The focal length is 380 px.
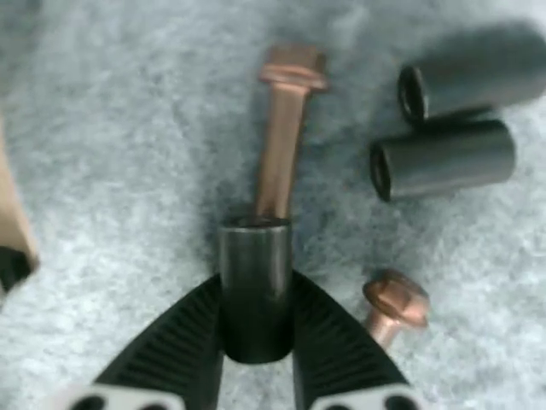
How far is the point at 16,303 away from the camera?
12.4cm

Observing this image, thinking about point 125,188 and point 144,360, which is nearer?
point 144,360

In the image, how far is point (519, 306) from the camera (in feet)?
0.422

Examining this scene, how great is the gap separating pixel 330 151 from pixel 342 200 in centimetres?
1.6

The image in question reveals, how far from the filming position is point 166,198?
118 mm

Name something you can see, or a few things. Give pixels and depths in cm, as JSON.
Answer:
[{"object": "black cylindrical sleeve", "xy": [254, 295], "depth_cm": 10.1}]

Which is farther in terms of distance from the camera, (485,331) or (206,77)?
(485,331)

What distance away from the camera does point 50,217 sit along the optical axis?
11.8 centimetres

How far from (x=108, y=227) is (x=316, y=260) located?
6.6 cm

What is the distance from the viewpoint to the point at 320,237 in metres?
0.122

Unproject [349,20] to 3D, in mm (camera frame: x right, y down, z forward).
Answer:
(18, -51, 107)

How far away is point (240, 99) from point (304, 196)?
35 millimetres

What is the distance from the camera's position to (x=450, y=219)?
12.1cm

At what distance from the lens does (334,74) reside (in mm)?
110

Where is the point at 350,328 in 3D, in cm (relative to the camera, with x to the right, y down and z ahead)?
(1.7, 3.1, 9.7)

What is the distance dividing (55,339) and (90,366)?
15mm

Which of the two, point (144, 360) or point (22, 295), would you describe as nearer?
point (144, 360)

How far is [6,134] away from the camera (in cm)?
11.1
